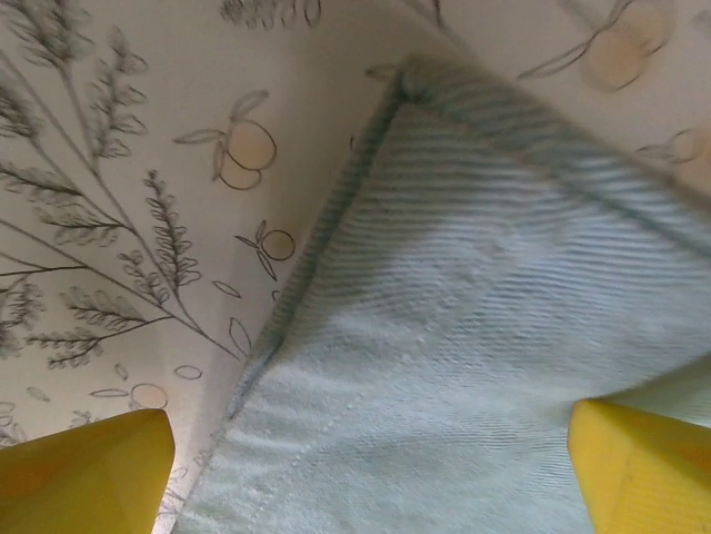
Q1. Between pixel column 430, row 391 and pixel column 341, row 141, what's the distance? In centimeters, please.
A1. 5.9

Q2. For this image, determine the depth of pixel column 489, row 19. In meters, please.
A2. 0.071

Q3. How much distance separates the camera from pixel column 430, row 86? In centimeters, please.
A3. 7.4

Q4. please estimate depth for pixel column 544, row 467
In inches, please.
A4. 4.7

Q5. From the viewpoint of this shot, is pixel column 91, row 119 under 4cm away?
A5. No.

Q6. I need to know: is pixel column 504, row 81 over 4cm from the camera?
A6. Yes.

